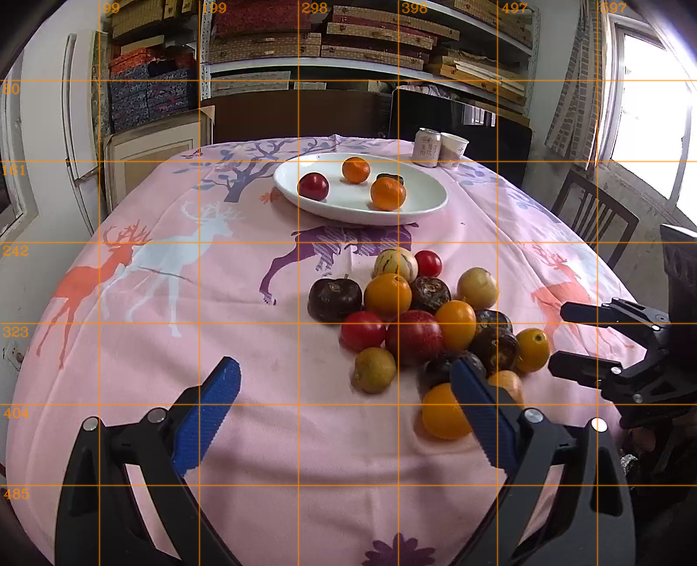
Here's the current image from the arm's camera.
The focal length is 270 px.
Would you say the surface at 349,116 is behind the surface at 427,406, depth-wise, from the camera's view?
Yes.

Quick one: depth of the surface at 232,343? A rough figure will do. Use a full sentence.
The camera is separated from the surface at 232,343 by 0.18 m.

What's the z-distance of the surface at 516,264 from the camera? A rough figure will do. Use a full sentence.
The picture puts the surface at 516,264 at a depth of 0.30 m.

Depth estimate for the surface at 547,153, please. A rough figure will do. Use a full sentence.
From where the picture was taken, the surface at 547,153 is about 1.17 m away.

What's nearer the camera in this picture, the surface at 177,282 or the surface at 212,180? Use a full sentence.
Measured from the camera, the closer of the surface at 177,282 and the surface at 212,180 is the surface at 177,282.

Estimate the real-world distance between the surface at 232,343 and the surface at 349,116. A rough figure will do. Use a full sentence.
The direct distance between the surface at 232,343 and the surface at 349,116 works out to 1.29 m.

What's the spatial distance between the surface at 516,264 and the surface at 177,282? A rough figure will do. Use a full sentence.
The segment joining the surface at 516,264 and the surface at 177,282 has a length of 0.39 m.

